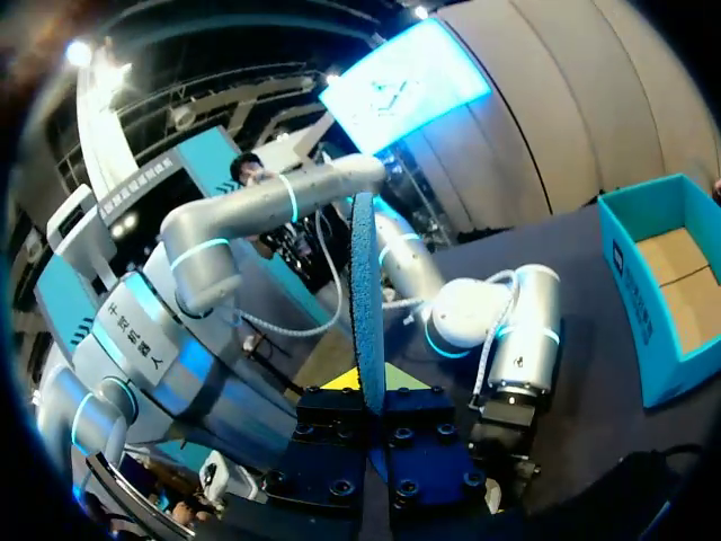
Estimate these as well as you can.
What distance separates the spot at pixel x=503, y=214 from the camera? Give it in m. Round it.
1.79 m

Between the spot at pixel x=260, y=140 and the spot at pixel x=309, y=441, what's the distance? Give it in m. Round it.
5.06 m

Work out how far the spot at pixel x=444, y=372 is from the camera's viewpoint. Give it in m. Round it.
0.45 m

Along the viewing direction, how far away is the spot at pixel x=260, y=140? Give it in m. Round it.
3.68 m

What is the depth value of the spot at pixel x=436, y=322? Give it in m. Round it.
0.32 m

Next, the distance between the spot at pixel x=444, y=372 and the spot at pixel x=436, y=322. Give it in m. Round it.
0.19 m

